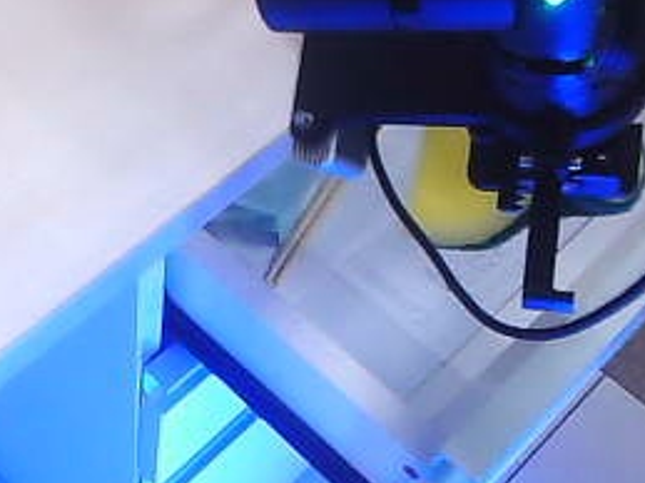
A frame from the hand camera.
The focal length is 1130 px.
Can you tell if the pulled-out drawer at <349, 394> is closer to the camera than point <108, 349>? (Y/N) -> Y
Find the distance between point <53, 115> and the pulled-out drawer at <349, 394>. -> 19.3cm
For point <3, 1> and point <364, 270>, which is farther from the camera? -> point <364, 270>
